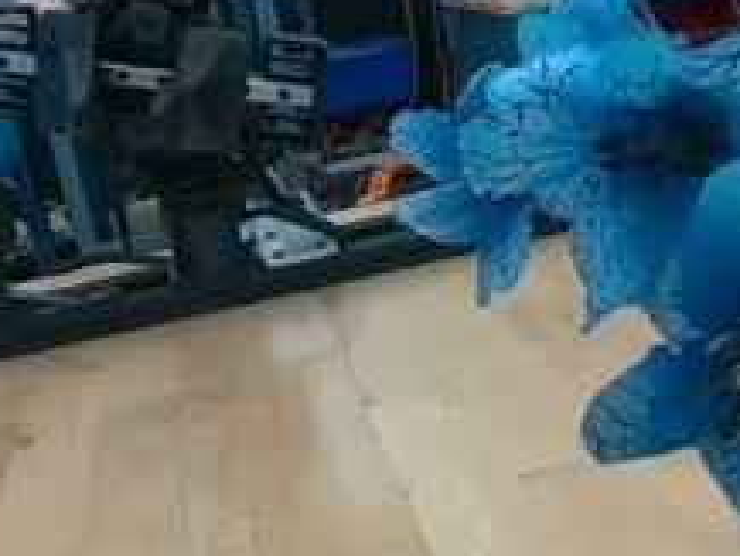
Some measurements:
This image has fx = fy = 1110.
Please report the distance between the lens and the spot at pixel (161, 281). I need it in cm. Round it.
~76 cm.
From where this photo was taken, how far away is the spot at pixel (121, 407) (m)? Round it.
~0.61 m.
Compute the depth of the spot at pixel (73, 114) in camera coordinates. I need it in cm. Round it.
~52 cm.
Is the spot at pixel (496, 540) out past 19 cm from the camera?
Yes.
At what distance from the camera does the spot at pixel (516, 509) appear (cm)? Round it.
~44 cm.
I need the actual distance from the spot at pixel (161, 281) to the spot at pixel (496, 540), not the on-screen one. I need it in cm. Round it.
~40 cm.
